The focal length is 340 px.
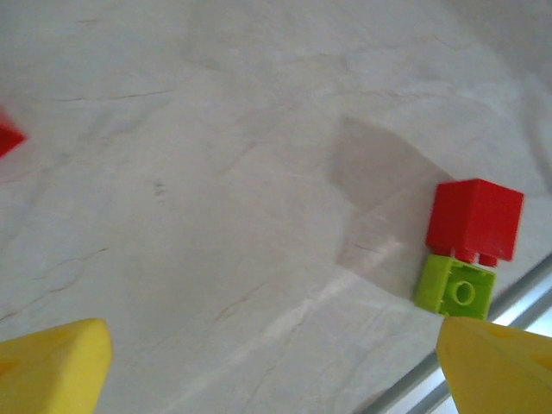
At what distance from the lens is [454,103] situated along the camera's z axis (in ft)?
0.692

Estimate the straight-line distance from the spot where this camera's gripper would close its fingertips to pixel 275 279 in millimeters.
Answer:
91

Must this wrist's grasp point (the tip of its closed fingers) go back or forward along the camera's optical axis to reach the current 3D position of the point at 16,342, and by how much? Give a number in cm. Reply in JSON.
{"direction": "back", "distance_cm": 1.8}

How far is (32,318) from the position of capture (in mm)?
159

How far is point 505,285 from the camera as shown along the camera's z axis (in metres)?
0.214

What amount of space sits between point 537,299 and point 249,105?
0.219 meters

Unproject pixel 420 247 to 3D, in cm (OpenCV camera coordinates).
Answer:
(9.0, 2.4, 20.2)

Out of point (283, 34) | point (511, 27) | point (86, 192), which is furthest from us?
point (511, 27)

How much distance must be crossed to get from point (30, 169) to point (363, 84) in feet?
0.598

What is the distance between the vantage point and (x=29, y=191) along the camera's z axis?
161 mm

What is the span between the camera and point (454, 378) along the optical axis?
8.6 cm

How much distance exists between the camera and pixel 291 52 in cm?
19.0

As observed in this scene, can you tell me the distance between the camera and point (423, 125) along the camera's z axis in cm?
20.6

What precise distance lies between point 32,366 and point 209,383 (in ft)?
0.412

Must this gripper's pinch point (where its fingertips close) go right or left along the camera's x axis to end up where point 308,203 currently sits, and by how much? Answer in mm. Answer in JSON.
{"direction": "right", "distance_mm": 20}

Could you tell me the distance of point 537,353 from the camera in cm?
6.9

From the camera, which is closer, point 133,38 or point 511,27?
point 133,38

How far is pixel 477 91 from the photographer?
0.214m

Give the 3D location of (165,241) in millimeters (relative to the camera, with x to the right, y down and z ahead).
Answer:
(-54, 17, 173)

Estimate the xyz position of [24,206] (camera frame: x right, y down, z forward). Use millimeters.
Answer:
(-118, -1, 160)

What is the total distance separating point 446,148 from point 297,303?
0.431 ft

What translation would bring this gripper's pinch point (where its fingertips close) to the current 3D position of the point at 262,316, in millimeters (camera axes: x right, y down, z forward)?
(-5, 23, 89)

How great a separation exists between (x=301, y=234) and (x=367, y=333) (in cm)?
7.0

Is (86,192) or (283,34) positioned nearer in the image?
(86,192)

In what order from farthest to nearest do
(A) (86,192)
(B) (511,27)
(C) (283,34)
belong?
1. (B) (511,27)
2. (C) (283,34)
3. (A) (86,192)

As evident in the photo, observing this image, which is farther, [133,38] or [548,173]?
[548,173]

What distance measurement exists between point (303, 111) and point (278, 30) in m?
0.048
